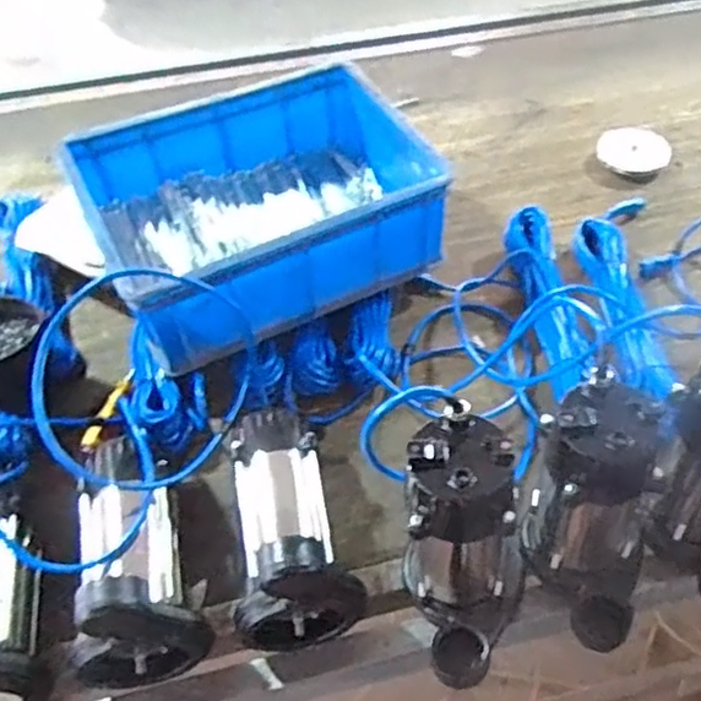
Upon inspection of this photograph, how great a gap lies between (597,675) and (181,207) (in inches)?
46.56

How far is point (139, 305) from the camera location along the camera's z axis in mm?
831

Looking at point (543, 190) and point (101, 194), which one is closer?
point (101, 194)

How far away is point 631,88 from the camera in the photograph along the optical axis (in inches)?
50.67

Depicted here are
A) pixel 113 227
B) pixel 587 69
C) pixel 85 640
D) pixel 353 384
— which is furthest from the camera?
pixel 587 69

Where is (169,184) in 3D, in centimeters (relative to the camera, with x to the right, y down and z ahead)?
(-23.8, -22.1, 103.6)

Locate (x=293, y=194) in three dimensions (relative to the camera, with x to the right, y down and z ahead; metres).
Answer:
(-0.077, -0.221, 1.071)

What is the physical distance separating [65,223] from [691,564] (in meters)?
0.938

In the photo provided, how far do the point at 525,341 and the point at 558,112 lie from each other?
1.785ft

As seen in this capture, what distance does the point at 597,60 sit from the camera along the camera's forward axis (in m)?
1.355

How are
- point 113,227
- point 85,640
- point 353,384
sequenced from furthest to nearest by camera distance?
1. point 113,227
2. point 353,384
3. point 85,640

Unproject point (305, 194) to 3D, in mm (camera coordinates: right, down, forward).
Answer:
(-60, -220, 1065)

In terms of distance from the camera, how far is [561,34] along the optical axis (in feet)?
4.543

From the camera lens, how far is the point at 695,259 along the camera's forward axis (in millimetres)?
1012

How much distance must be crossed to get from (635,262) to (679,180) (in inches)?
8.77

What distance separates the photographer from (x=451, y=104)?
1.304 meters

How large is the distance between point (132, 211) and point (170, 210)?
0.047 m

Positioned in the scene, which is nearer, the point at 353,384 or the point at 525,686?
the point at 353,384

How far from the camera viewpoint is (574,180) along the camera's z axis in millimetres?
1175

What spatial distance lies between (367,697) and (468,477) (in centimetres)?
106.4

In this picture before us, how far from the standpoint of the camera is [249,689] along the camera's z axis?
71.0 centimetres

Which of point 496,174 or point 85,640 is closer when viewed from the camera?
point 85,640

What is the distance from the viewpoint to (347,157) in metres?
1.135
